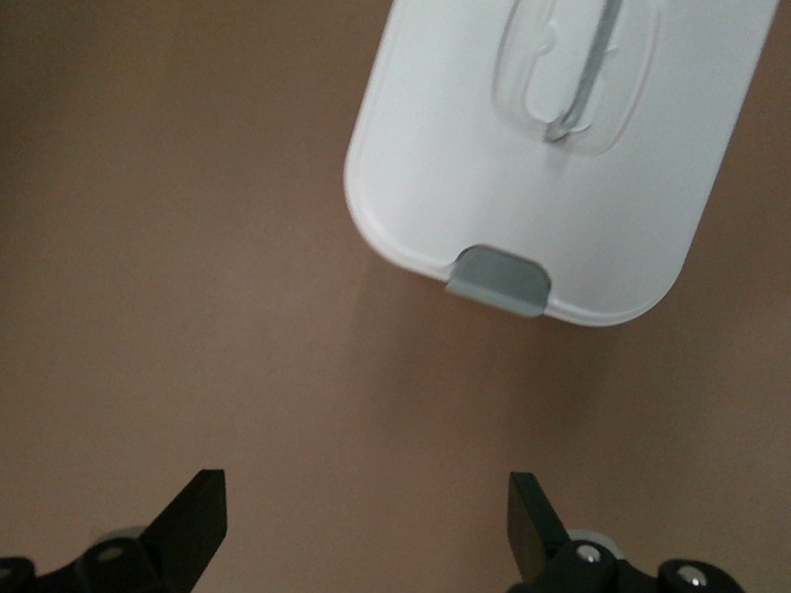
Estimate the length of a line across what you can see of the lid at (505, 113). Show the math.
Real size: about 23.9 cm
Endpoints: (371, 72), (714, 177)
Size in pixels = sqrt((714 - 371)^2 + (177 - 72)^2) = 359 px
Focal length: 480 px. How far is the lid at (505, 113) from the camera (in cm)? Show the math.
Depth = focal length * real size / size in pixels = 480 * 23.9 / 359 = 32.0 cm
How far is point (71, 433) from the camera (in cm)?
43.9
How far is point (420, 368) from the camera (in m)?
0.455
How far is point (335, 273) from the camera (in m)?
0.444
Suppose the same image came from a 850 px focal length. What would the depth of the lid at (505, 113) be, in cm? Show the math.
Depth = focal length * real size / size in pixels = 850 * 23.9 / 359 = 56.6 cm
